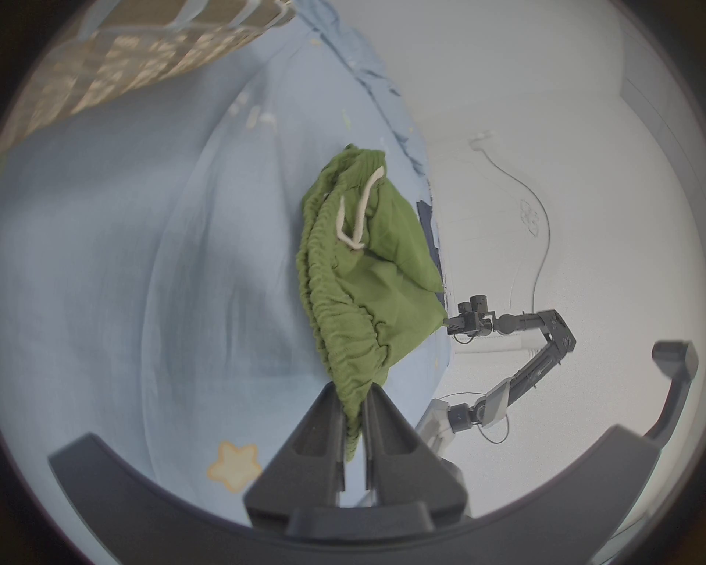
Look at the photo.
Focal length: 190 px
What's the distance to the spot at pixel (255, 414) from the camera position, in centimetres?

9.3

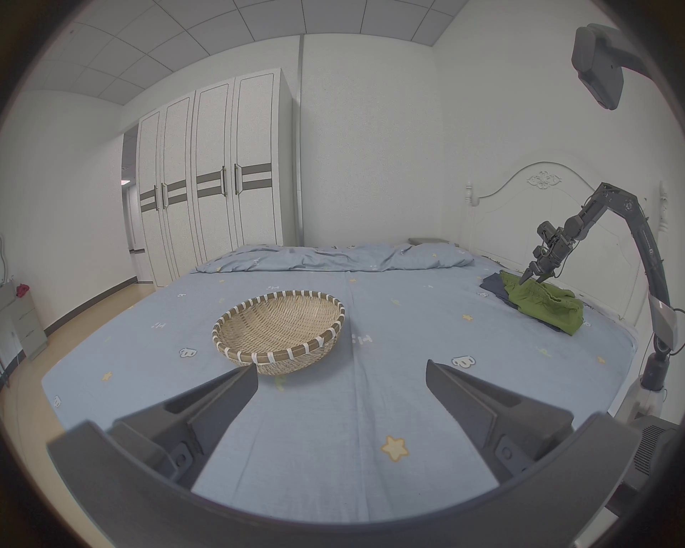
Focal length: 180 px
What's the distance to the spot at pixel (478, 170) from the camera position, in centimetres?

114.2

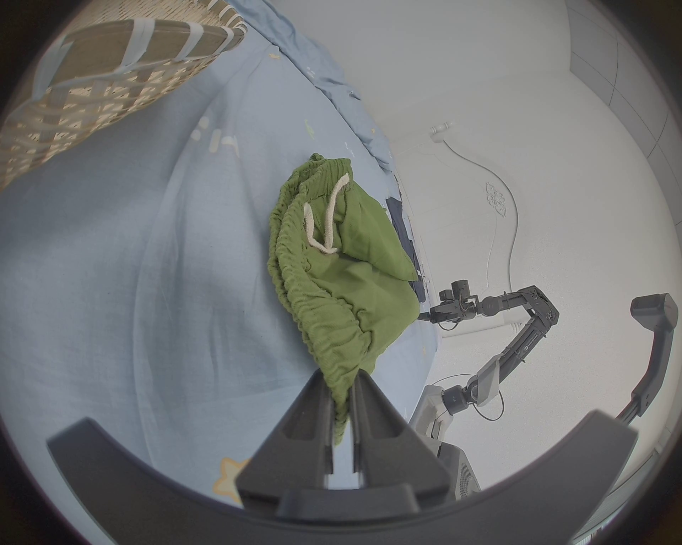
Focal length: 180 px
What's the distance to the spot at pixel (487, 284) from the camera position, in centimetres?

81.5

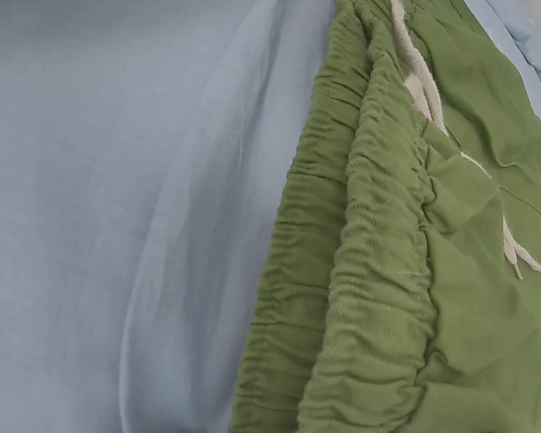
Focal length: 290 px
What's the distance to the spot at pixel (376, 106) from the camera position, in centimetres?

8.9

